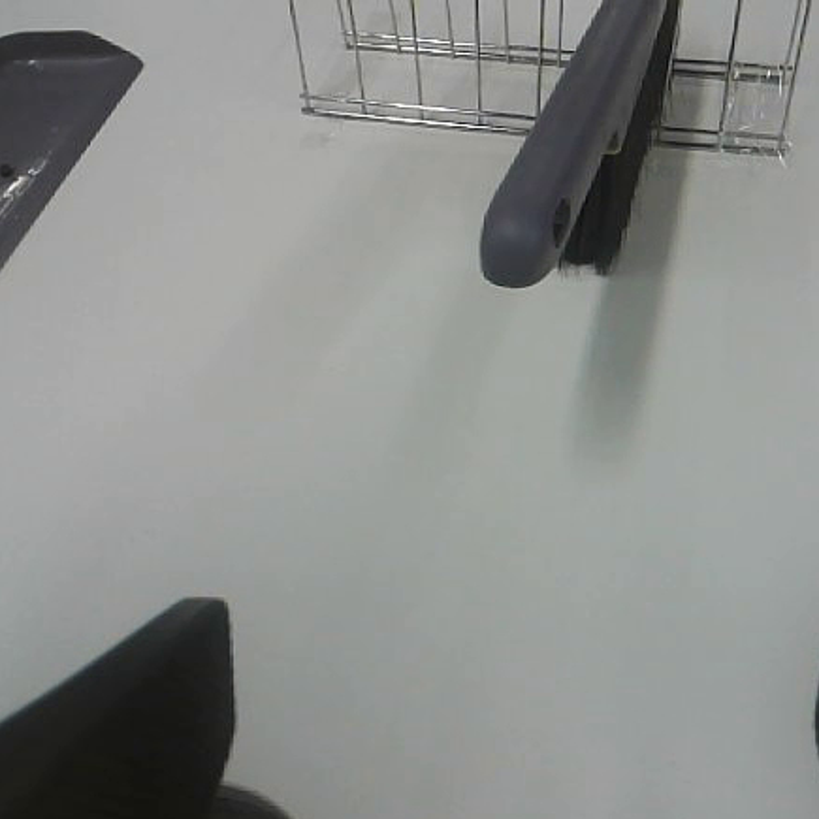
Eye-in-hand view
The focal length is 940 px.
How much do the fingers need to go left or right to get in line with the brush handle? A rough figure will do.

Right: 28 millimeters

camera view, up or down, to get the fingers pointed at the brush handle

Up

What distance along the pointing axis separates the jaws from the brush handle? A rough figure will do.

288 millimeters

